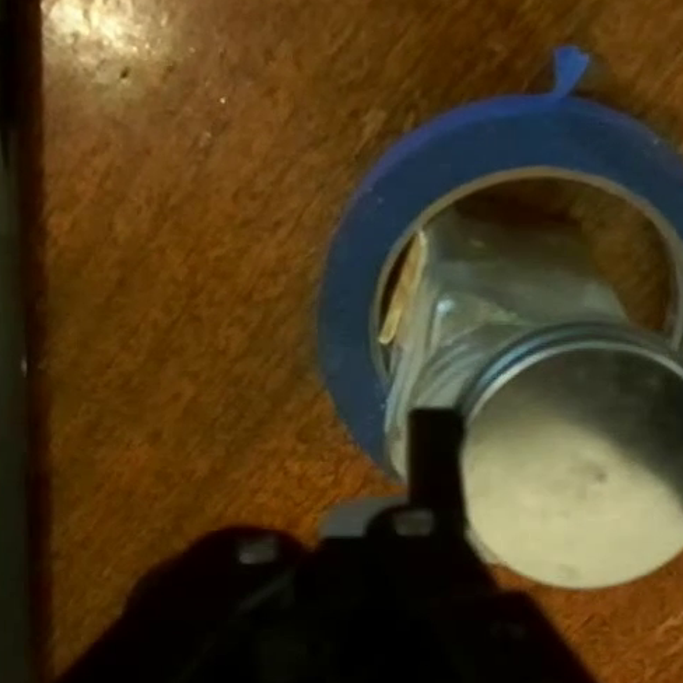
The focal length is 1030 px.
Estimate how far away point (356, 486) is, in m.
0.298
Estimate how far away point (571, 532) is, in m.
0.169
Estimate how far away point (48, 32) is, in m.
0.250
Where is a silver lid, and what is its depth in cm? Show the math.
Position in the image: (592, 423)
Edges: (591, 325), (591, 587)
Apparent span = 587 - 325 = 262 px
Real span ≈ 4.4 cm
Distance = focal length * real span / apparent span = 1030 * 4.4 / 262 = 17.3 cm
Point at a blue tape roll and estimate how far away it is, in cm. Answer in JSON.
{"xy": [549, 133], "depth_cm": 23.3}
